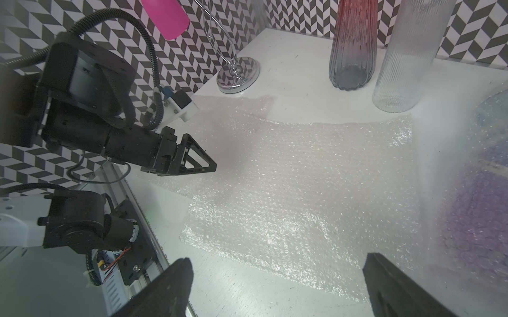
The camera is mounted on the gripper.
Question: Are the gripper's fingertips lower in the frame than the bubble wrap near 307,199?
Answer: Yes.

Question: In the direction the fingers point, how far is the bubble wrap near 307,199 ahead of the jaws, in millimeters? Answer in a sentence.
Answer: The gripper's remaining advance to be level with the bubble wrap near 307,199 is 202 mm.

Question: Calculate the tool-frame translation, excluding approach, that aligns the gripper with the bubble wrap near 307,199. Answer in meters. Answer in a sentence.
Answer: The alignment correction needed for the bubble wrap near 307,199 in the tool frame is 0.083 m right and 0.113 m down.

